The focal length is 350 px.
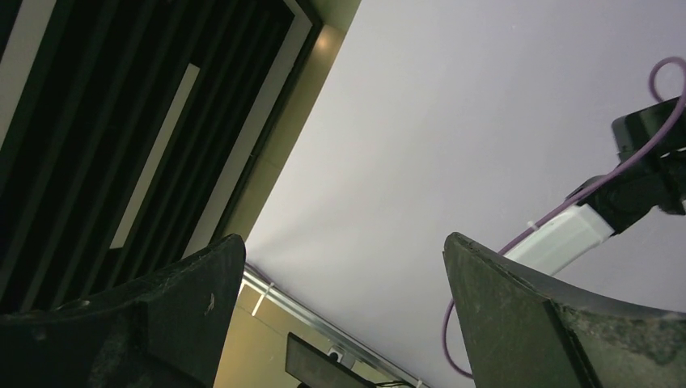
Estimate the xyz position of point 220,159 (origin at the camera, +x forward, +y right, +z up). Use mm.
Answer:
(2592, -934, 285)

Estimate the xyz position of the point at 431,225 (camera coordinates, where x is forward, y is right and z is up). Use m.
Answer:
(0.806, 0.196, -0.064)

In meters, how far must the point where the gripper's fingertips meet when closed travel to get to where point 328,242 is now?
0.73

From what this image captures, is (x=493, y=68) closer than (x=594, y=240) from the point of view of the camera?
No

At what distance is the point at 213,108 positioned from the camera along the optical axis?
92.51 inches

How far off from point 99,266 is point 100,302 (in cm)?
253.9

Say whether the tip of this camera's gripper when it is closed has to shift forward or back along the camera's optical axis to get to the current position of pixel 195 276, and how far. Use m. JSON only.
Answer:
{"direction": "back", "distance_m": 0.048}

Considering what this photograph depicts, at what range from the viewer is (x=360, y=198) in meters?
0.85

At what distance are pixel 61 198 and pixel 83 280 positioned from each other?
0.66 metres

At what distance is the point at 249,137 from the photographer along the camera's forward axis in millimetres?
2658

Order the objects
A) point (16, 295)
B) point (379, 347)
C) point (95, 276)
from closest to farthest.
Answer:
point (379, 347)
point (16, 295)
point (95, 276)

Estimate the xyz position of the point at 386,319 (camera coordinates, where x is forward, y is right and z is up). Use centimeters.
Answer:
(84.0, 9.6, -29.3)

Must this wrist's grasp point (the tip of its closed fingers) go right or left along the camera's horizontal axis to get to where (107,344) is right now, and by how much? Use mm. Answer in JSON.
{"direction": "left", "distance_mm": 44}

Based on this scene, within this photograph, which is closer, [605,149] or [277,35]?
[605,149]

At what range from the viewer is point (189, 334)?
0.322ft

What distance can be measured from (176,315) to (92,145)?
2009 mm

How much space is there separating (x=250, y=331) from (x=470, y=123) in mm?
2516

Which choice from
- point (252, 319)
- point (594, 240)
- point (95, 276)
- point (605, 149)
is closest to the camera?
point (594, 240)

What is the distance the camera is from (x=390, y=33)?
2.698 feet

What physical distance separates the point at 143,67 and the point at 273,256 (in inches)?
55.39

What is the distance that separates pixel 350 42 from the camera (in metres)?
0.85

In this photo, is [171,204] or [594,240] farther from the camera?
[171,204]

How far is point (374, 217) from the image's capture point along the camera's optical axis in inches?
33.17

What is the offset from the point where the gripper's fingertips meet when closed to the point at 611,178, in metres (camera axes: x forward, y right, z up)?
(0.271, 0.324, 0.042)

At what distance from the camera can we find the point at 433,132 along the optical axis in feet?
2.63

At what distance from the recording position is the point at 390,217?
0.83m

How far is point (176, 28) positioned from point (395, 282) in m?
1.67
